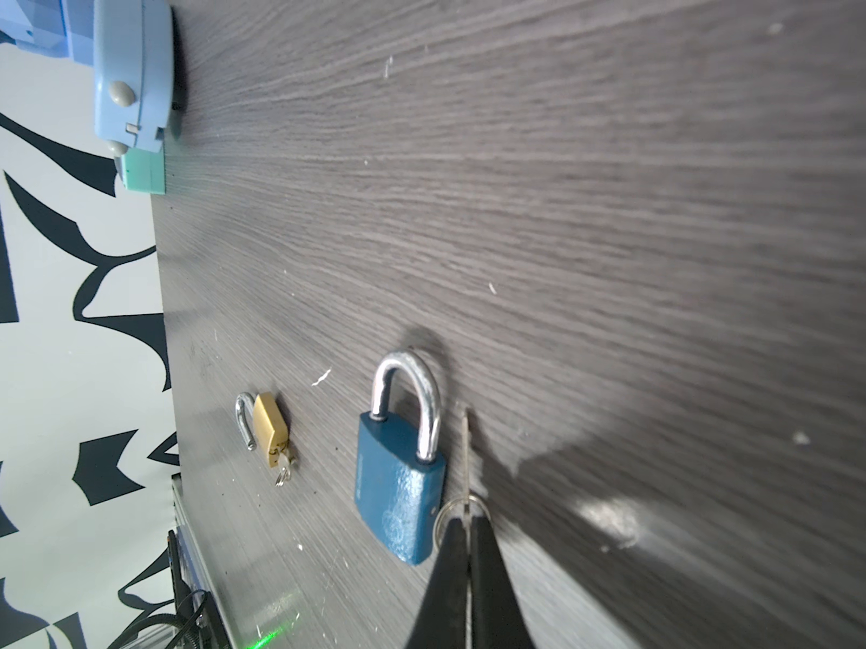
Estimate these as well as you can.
depth from camera for the blue padlock
1) 11.0 cm
2) 6.0 cm
1) 11.0 cm
Can u tell how long the blue padlock is
1) 38.1 cm
2) 11.4 cm
3) 20.9 cm
4) 6.3 cm
4) 6.3 cm
